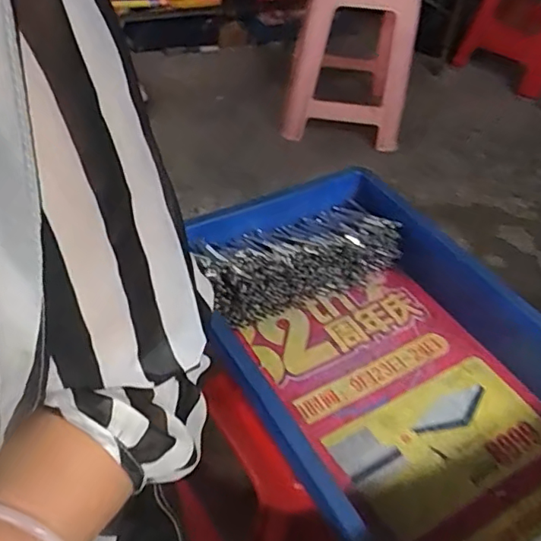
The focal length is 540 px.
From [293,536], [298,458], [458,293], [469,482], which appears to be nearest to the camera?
[298,458]

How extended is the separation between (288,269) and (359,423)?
0.549 ft

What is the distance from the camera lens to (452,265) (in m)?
0.59

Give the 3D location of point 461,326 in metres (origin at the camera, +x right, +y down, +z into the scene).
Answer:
(0.203, 0.060, 0.595)

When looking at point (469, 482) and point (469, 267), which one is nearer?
point (469, 482)

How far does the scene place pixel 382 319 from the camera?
1.962ft

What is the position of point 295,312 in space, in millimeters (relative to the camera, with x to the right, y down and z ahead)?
(26, 46, 591)

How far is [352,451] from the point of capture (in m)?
0.49

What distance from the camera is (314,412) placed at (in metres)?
0.51

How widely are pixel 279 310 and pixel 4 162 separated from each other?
0.46 meters

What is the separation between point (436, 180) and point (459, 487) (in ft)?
3.81

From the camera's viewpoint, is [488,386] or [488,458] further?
[488,386]

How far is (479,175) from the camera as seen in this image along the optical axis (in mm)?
1561

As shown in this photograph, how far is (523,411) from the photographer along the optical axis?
534 millimetres

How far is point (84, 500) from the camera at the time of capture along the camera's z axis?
237 millimetres

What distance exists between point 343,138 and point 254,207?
3.482 feet

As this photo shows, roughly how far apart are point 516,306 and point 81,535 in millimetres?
457

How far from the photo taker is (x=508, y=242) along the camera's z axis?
138.9 centimetres

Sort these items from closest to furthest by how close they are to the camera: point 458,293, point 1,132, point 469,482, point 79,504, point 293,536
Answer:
1. point 1,132
2. point 79,504
3. point 469,482
4. point 293,536
5. point 458,293

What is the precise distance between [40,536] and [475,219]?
1391mm

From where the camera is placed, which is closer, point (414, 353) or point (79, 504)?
point (79, 504)

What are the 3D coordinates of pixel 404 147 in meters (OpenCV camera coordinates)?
(0.371, -0.345, 1.548)

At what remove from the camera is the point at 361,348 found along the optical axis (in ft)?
1.88
